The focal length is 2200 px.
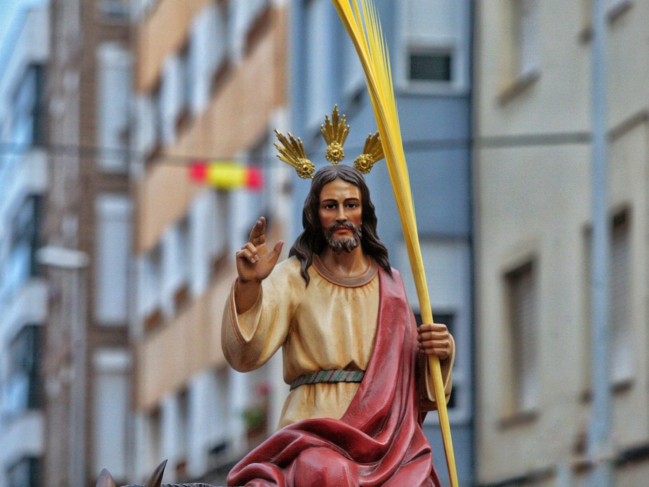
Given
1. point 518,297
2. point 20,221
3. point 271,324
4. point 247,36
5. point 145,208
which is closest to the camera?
point 271,324

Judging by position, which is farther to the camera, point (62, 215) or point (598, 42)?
point (62, 215)

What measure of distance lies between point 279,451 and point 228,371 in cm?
2294

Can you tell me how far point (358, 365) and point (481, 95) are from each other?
15.6 meters

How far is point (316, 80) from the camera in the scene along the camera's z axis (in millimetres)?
27375

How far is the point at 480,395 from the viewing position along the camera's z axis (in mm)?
23626

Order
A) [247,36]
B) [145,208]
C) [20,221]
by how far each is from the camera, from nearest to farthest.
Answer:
1. [247,36]
2. [145,208]
3. [20,221]

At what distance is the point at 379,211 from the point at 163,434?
14.2 metres

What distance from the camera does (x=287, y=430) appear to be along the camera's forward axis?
9203mm

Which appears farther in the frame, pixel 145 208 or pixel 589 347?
pixel 145 208

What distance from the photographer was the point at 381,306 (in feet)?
31.2

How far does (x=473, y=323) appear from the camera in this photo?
24.0 metres

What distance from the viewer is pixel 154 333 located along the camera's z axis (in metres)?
37.0

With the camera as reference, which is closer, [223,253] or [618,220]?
[618,220]

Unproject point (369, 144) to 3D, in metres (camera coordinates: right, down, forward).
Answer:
(0.20, -0.44, 9.73)

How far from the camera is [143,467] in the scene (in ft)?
126

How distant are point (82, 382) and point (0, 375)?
8492mm

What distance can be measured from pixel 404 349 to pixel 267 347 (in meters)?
0.60

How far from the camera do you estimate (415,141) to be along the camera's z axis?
24469 millimetres

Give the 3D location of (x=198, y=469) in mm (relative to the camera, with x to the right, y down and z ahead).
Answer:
(-1848, 3326, 32312)

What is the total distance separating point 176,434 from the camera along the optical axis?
116 feet

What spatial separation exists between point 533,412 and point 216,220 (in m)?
11.6

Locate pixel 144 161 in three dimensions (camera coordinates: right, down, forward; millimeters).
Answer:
(-3158, -1438, 38592)
